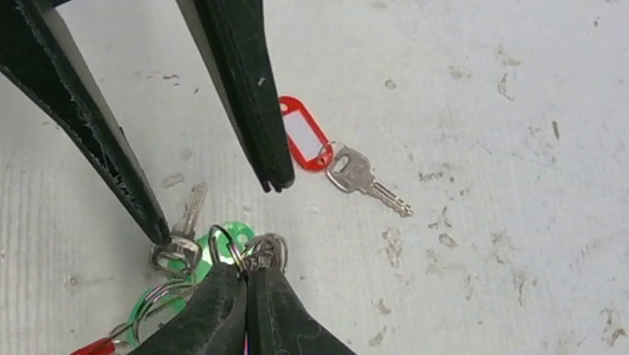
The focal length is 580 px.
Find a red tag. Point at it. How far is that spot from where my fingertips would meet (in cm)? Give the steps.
Where the fingertips would meet: pixel (245, 280), depth ~ 14.9 cm
Red tag: pixel (309, 147), depth ~ 32.6 cm
Forward = object depth - fingertip depth = 32.6 - 14.9 = 17.7 cm
Right of the fingertips ~ 3.3 cm
Down from the fingertips ~ -5.3 cm
Distance = sqrt(forward**2 + right**2 + down**2) = sqrt(17.7**2 + 3.3**2 + (-5.3)**2) = 18.8 cm
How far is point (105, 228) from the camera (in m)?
0.29
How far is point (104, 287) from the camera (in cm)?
28.3
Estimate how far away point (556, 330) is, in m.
0.32
